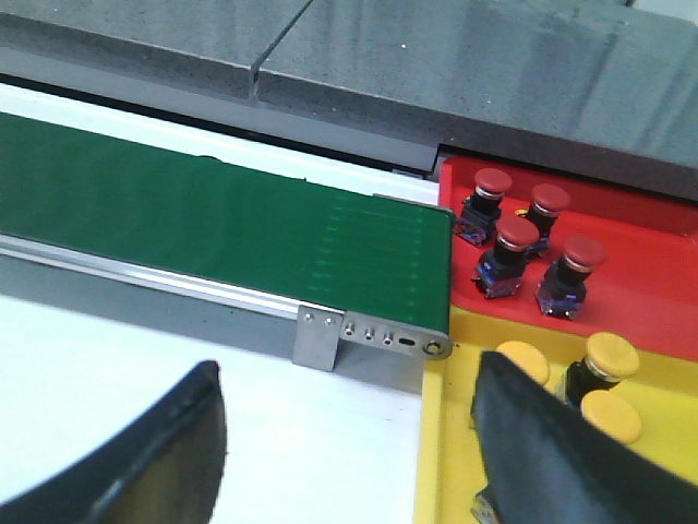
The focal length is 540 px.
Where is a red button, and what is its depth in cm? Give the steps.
Position in the image: (491, 179)
Endpoints: (476, 172), (509, 188)
Size in the image = √((509 - 476)² + (188 - 172)²) = 37 px
True size ≈ 3.5 cm
Distance = focal length × true size / size in the image = 540 × 3.5 / 37 = 51.1 cm
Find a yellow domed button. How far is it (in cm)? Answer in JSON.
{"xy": [606, 409], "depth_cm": 34.5}
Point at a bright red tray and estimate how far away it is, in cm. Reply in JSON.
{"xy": [644, 294], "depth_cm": 55.0}
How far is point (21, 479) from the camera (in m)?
0.338
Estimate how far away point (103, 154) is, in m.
0.481
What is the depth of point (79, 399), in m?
0.384
